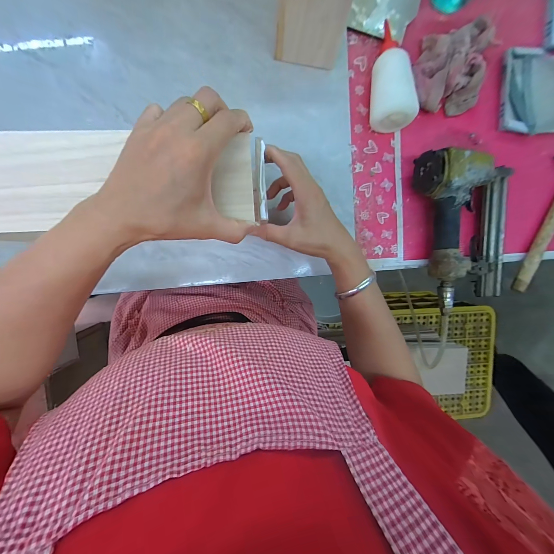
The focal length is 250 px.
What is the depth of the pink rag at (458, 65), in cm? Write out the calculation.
Opposite edges: (481, 15), (451, 116)
Actual span ≈ 16.3 cm
Span in pixels = sqrt((481 - 451)^2 + (116 - 15)^2) = 105 px
Distance from the camera = focal length * actual span / span in pixels = 250 * 16.3 / 105 = 38.8 cm
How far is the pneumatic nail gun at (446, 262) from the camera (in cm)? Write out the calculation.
Opposite edges: (458, 147), (487, 296)
Actual span ≈ 24.1 cm
Span in pixels = sqrt((487 - 458)^2 + (296 - 147)^2) = 152 px
Distance from the camera = focal length * actual span / span in pixels = 250 * 24.1 / 152 = 39.6 cm
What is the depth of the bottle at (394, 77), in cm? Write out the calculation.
Opposite edges: (387, 20), (383, 133)
Actual span ≈ 16.9 cm
Span in pixels = sqrt((387 - 383)^2 + (133 - 20)^2) = 113 px
Distance from the camera = focal length * actual span / span in pixels = 250 * 16.9 / 113 = 37.4 cm
